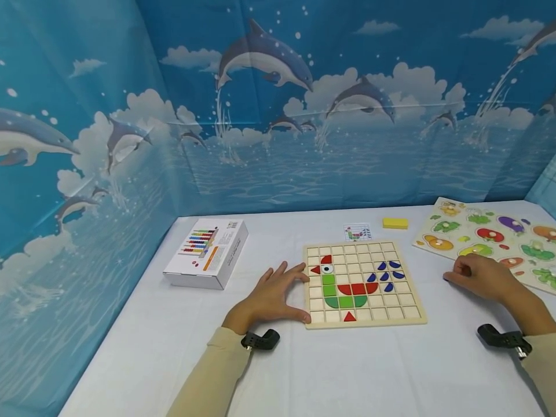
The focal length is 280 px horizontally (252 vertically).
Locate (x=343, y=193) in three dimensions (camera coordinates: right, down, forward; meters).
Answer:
(0.189, -0.047, 0.783)

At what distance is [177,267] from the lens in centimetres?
61.9

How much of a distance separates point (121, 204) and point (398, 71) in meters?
0.635

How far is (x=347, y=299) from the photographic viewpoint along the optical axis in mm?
546

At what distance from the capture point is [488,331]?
427mm

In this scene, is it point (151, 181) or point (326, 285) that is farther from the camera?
point (151, 181)

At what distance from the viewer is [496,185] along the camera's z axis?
69.3 cm

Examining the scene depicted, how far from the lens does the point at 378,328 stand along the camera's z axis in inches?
19.29

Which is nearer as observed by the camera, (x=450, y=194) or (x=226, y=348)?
(x=226, y=348)

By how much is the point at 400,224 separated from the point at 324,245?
0.204 metres

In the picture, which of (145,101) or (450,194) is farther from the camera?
(450,194)

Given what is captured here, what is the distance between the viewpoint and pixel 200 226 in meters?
0.724

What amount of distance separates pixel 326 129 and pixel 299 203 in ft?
0.884

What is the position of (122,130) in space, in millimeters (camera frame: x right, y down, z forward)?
(-297, -168, 557)

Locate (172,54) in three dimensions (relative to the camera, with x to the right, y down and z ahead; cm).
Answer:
(-19.8, -32.2, 53.8)

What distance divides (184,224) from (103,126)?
0.389m

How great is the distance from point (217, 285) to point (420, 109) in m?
0.620

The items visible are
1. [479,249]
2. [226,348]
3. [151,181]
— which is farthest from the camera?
[151,181]

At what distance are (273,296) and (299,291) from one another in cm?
7.7

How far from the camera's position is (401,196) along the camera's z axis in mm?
768

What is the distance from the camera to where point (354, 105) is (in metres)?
0.593

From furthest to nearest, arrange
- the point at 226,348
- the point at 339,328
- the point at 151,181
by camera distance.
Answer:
the point at 151,181 → the point at 339,328 → the point at 226,348

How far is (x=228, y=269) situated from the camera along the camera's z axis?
2.140 ft
